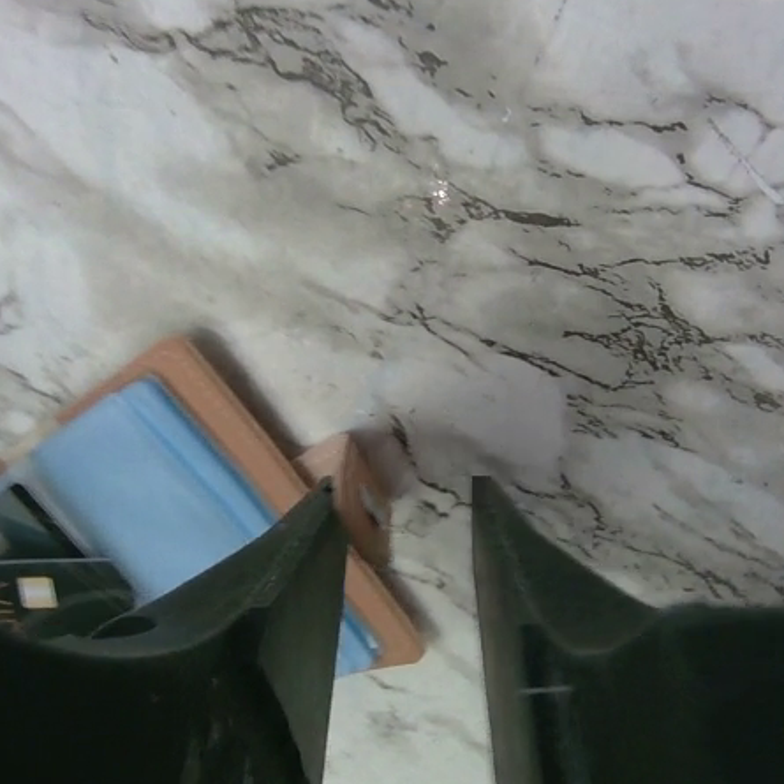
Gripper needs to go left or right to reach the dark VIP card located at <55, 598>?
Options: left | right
left
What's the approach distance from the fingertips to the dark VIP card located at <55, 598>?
8 mm
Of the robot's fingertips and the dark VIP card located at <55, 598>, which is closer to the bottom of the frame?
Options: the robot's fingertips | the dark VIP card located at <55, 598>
the dark VIP card located at <55, 598>
